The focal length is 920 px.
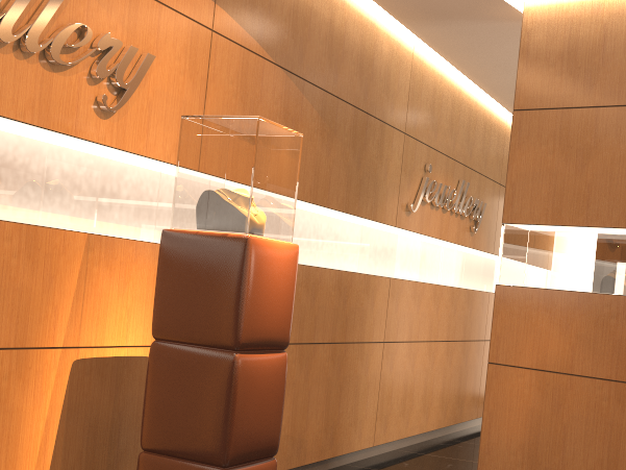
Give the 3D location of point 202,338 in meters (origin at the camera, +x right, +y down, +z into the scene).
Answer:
(-0.47, 0.44, 3.88)

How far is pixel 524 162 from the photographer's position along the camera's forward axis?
6031mm

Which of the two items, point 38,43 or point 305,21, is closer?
point 38,43

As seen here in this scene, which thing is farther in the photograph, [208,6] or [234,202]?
[208,6]

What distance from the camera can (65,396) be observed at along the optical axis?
160 inches

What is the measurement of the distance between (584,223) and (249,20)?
2.38 m

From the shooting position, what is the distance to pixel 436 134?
8.03m

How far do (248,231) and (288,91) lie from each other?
6.54 feet

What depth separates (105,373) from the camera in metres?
4.30

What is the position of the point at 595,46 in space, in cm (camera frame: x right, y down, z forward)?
(176, -117, 583)

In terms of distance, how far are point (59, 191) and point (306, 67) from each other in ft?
7.64

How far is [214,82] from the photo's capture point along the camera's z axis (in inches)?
195

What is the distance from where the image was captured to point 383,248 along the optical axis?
23.5 feet

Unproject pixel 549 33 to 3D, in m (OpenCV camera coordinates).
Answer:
(1.52, -1.29, 6.03)

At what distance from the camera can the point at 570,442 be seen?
563cm

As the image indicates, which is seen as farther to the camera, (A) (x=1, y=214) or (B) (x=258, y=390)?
(B) (x=258, y=390)

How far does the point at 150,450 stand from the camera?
396 centimetres

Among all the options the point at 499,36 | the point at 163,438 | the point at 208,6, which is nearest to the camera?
the point at 163,438

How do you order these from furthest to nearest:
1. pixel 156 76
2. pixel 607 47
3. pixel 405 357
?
pixel 405 357 → pixel 607 47 → pixel 156 76

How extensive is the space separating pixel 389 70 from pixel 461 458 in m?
3.27

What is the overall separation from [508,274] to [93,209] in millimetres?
2945

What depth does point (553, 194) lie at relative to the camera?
19.3 ft

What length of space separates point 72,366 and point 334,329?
2.68 m
